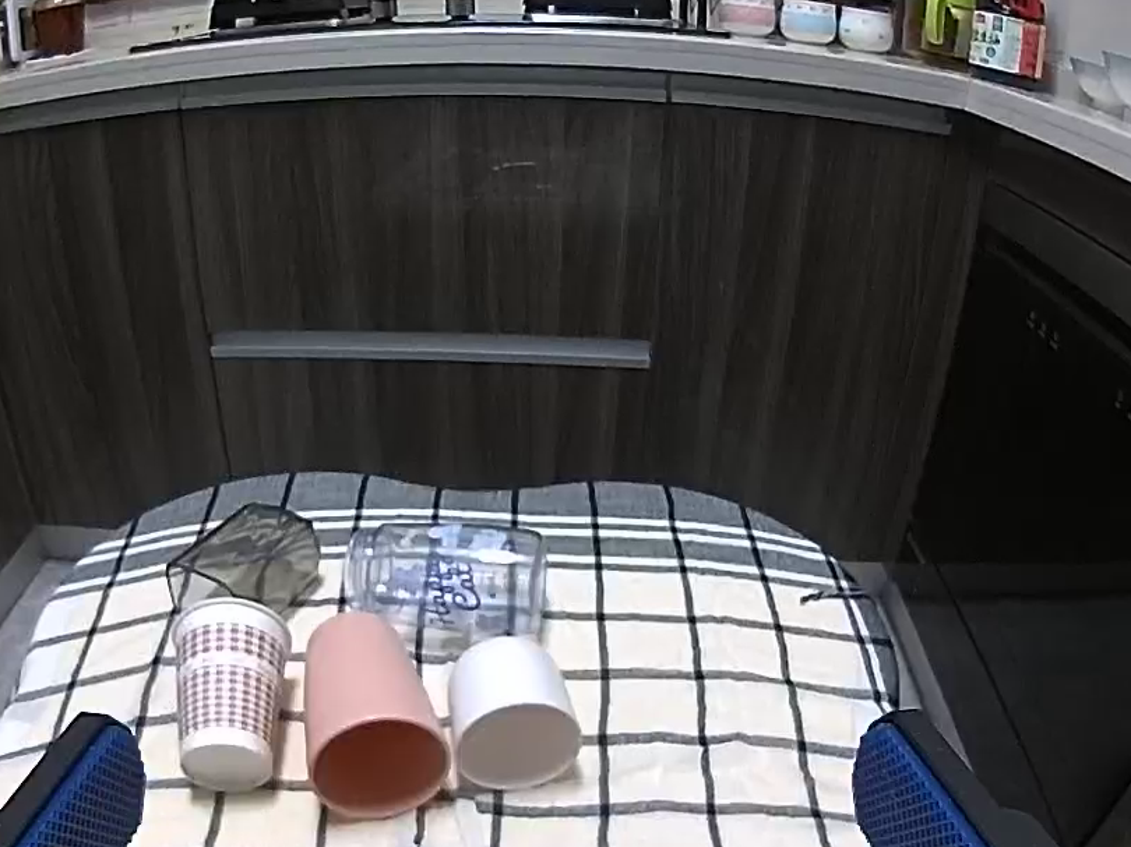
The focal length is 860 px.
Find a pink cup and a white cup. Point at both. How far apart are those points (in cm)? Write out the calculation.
Pink cup: at (374, 716), depth ≈ 40.2 cm
White cup: at (514, 712), depth ≈ 42.3 cm
Difference across the image ≈ 6.8 cm
Depth difference = 42.3 - 40.2 = 2.1 cm
Distance = √(difference across the image² + depth difference²) = √(6.8² + 2.1²) = 7.1 cm
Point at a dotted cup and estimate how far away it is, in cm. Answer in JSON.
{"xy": [231, 695], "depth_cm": 43.5}
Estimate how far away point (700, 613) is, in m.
0.575
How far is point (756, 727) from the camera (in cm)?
48.4
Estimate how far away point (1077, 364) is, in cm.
70.5
